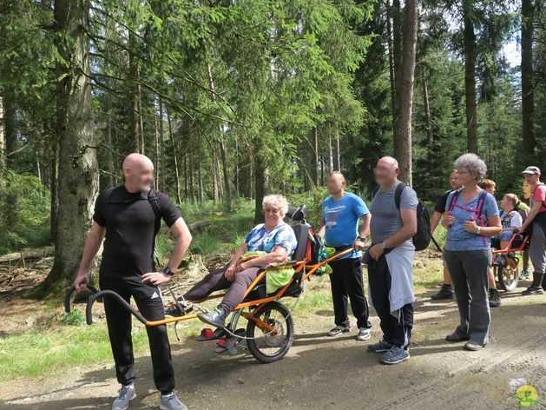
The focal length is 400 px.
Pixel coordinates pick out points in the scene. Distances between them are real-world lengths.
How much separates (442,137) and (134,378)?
89.8 feet

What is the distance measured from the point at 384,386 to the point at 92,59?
8.88 m

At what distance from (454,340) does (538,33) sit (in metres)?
18.8

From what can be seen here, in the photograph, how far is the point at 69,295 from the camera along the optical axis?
135 inches

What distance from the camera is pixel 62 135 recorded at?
6.95m

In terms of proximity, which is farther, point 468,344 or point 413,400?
point 468,344

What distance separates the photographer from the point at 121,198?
337cm

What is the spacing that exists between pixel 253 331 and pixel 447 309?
140 inches

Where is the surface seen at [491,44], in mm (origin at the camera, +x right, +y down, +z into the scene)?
(8136, -5957, 14990)

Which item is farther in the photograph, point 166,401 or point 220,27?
point 220,27

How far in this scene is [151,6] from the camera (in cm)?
620

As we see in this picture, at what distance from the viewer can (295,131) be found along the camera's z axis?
9990mm

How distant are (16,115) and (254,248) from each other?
10765 millimetres

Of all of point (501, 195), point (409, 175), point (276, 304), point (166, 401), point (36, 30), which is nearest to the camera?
point (166, 401)

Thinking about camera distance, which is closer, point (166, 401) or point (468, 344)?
point (166, 401)

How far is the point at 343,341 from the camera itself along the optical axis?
4.93 metres

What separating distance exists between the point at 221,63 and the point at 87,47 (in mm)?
2383

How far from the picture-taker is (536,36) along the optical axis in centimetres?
1970

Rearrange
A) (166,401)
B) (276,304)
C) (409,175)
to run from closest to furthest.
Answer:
(166,401)
(276,304)
(409,175)

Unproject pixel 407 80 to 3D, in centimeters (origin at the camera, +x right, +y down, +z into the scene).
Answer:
(308, -285, 922)

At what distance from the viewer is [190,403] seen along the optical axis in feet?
11.5

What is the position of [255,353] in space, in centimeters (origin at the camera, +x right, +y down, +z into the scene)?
(-18, 155, 423)

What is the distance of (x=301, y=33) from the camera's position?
9.56 meters
